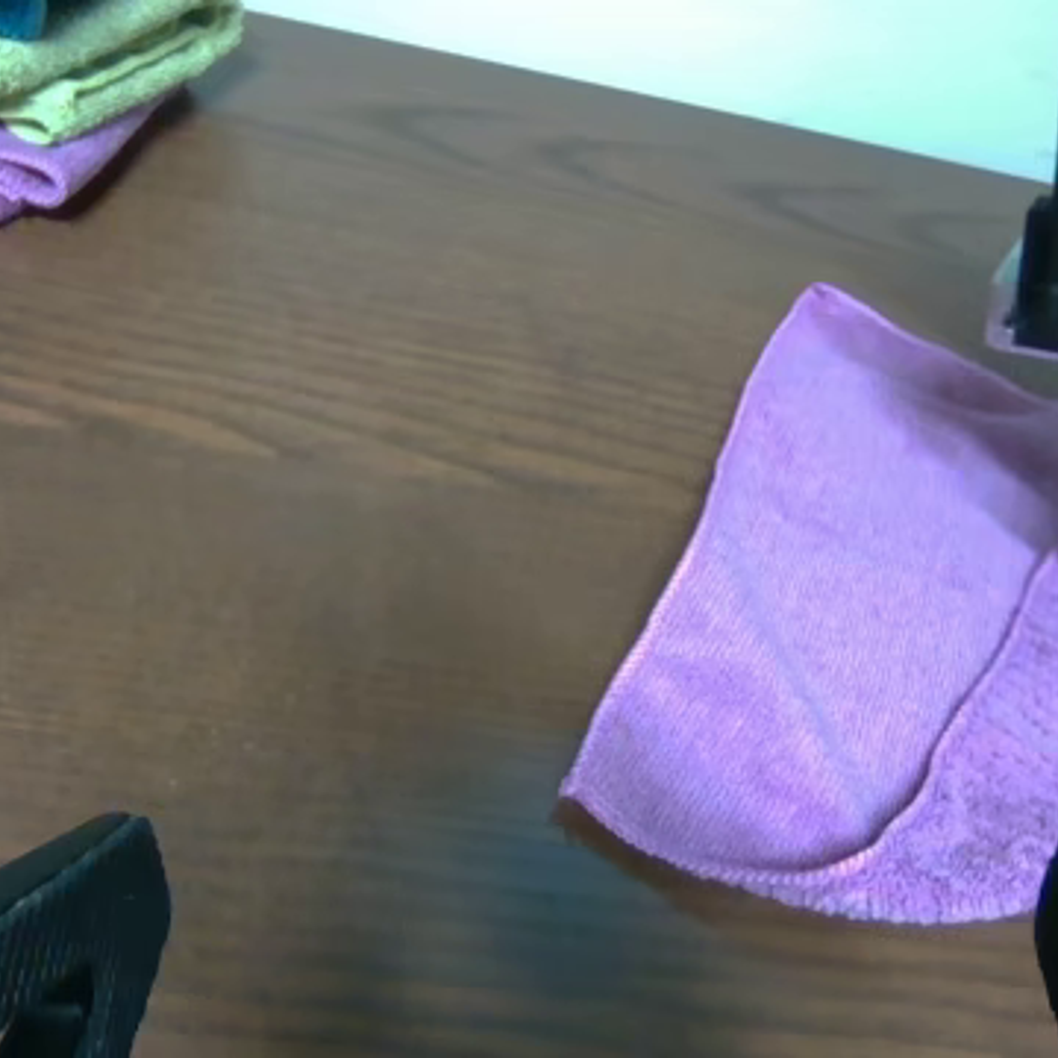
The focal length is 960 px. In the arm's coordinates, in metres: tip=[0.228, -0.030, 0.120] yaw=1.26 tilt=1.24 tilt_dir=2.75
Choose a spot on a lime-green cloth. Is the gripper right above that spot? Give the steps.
Lime-green cloth: at (121, 48)
Going straight down, the gripper lands: below the image
Gap right in the image ~ -0.180 m
Gap up in the image ~ 0.368 m
Image right, in the arm's axes = (cos(yaw), sin(yaw)) = (cos(1.26), sin(1.26)) = (0.306, 0.952)
Image up, in the arm's axes = (-sin(yaw), cos(yaw)) = (-0.952, 0.306)
Move = gap right * image right + gap up * image up = -0.180 * (0.306, 0.952) + 0.368 * (-0.952, 0.306) = (-0.405, -0.059) m
Target = tip + move = (0.228, -0.030) + (-0.405, -0.059) = (-0.177, -0.089) m
Length of the move = sqrt((-0.405)**2 + (-0.059)**2) = 0.409 m
Lined up (within 0.02 m)? 0.409 >= 0.02, so no
